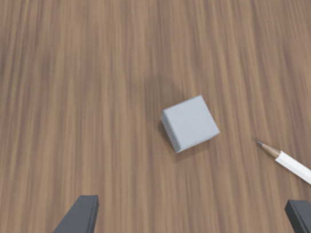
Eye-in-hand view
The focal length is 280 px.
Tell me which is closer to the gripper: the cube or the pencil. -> The cube.
